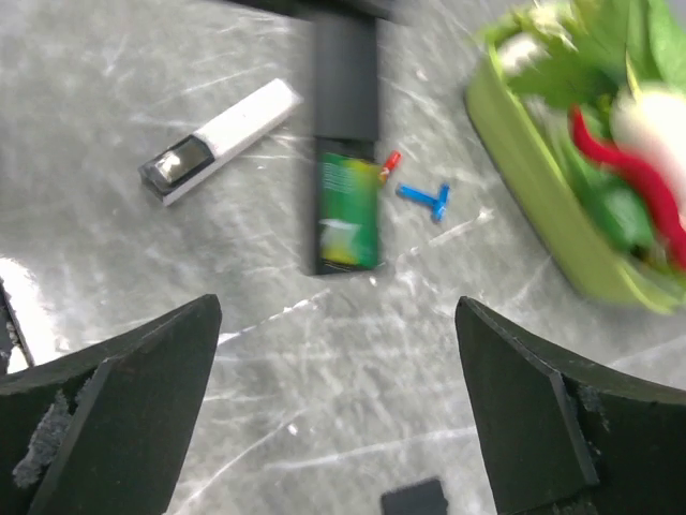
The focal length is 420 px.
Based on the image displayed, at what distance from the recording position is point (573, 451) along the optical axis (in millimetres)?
70

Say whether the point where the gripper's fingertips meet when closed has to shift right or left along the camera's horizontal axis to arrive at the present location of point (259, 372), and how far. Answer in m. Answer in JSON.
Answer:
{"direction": "left", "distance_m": 0.065}

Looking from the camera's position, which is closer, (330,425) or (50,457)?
(50,457)

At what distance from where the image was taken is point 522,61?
0.406 metres

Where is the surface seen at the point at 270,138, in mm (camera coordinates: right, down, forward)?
(-73, -106, 386)

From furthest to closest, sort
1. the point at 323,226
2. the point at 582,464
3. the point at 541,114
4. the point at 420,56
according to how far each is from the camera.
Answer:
the point at 420,56, the point at 541,114, the point at 323,226, the point at 582,464

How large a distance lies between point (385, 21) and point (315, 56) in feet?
0.121

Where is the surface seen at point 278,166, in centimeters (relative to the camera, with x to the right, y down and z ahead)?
(-6.6, -8.0, 38.1)

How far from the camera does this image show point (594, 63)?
0.345 meters

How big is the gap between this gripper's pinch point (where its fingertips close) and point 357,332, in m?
0.222

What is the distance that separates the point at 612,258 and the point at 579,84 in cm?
16.4

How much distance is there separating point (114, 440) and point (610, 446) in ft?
0.296

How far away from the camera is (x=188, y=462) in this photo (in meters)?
0.290

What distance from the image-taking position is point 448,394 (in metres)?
0.382

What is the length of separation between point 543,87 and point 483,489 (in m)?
0.363

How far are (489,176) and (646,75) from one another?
0.552 feet

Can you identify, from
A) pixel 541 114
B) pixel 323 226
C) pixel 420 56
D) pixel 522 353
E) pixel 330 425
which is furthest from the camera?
pixel 420 56

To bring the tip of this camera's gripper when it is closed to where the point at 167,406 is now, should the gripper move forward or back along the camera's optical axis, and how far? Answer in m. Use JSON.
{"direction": "back", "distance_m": 0.040}

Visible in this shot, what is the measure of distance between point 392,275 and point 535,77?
21.8 cm

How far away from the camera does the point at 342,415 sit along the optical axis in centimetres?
34.0

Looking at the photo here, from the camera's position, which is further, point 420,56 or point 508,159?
point 420,56

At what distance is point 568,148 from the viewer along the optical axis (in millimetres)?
395

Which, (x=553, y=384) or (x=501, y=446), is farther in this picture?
(x=501, y=446)

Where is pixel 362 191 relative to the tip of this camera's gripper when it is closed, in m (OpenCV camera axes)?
(0.010, -0.044, 0.021)

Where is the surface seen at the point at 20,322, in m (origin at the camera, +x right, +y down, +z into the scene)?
(-0.219, 0.044, 0.276)

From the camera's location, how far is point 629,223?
36.0cm

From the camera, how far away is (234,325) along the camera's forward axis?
0.328m
